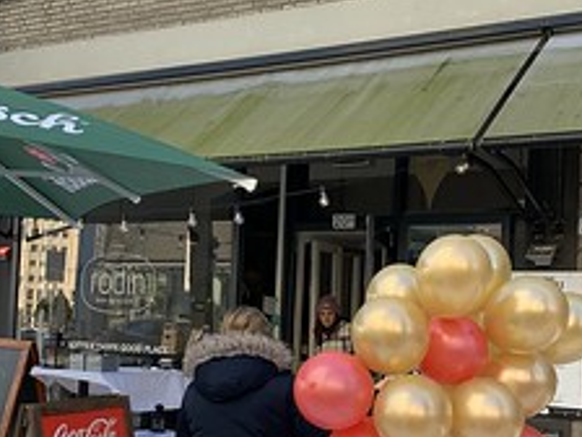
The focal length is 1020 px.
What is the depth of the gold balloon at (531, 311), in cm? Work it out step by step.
Endpoints: (483, 316), (568, 316)
True size ≈ 26.7 cm
Size in the image = 568 - 483 = 85 px
Depth = focal length × true size / size in the image = 1020 × 26.7 / 85 = 320.4 cm
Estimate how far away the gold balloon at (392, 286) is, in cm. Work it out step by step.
Endpoints: (365, 293), (418, 293)
True size ≈ 16.7 cm
Size in the image = 418 - 365 = 53 px
Depth = focal length × true size / size in the image = 1020 × 16.7 / 53 = 321.4 cm
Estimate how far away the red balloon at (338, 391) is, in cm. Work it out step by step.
Endpoints: (331, 350), (331, 432)
True size ≈ 25.6 cm
Size in the image = 432 - 350 = 82 px
Depth = focal length × true size / size in the image = 1020 × 25.6 / 82 = 318.4 cm
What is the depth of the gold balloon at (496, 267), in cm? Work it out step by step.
Endpoints: (475, 233), (490, 299)
True size ≈ 21.8 cm
Size in the image = √((490 - 475)² + (299 - 233)²) = 68 px
Depth = focal length × true size / size in the image = 1020 × 21.8 / 68 = 327.0 cm
